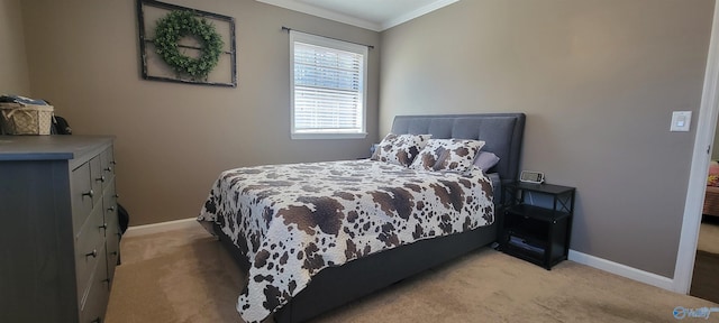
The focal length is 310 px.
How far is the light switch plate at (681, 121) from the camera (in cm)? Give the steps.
Opposite edges: (670, 121), (691, 121)
True size ≈ 13.1 cm
Size in the image = 691 − 670 = 21 px
Depth = focal length × true size / size in the image = 310 × 13.1 / 21 = 193.4 cm
